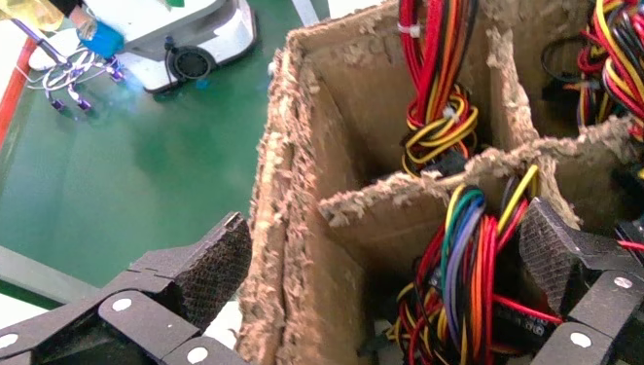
Please report the distance between the lens and the divider box at (301,237).

The distance between the lens and the divider box at (301,237) is 177 mm.

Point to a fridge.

I don't see any fridge in this image.

